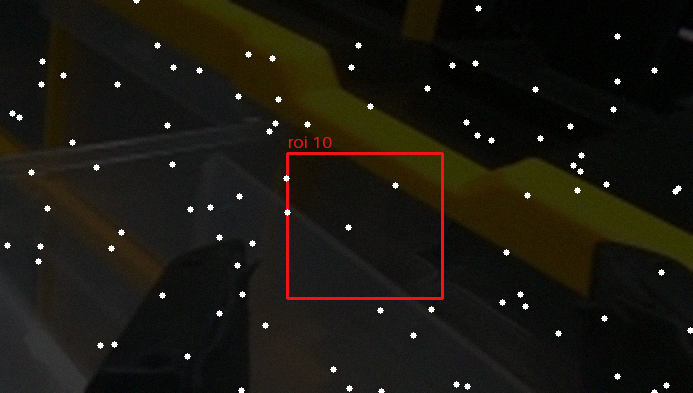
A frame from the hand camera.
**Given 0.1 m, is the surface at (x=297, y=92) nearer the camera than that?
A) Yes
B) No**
B

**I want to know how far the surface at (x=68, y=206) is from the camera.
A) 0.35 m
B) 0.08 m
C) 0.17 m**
C

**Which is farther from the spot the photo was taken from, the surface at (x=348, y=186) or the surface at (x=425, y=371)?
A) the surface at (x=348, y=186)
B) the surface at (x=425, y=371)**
A

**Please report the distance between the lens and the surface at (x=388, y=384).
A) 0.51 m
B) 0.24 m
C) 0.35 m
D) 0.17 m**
D

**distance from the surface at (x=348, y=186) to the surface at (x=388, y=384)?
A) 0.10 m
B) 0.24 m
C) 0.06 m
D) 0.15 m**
C

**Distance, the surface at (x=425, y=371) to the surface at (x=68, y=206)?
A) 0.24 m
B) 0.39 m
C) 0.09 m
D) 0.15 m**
C

